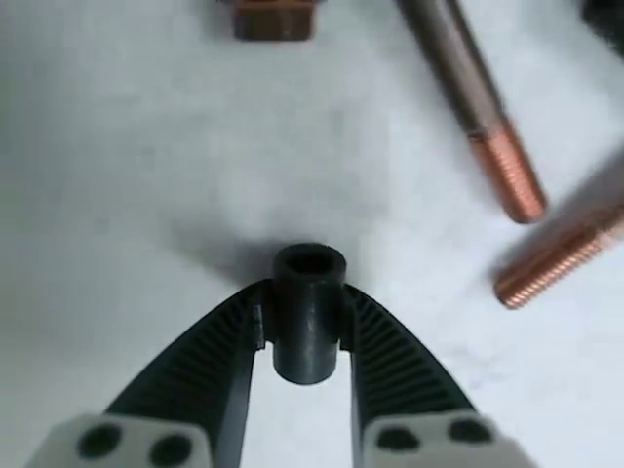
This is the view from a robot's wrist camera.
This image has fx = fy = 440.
Give the 3D distance separating the point at 355,348 and the table at 117,176.
Answer:
~7.8 cm
If you measured straight from the point at 304,52 to the point at 395,394 with a ruler, what would you get?
Answer:
~7.9 cm
Is it the point at 316,224 or the point at 355,348 that's farther from the camera?
Answer:
the point at 316,224
Can you see whether the table at 117,176 or the point at 563,364 is farther from the camera?
Answer:
the point at 563,364
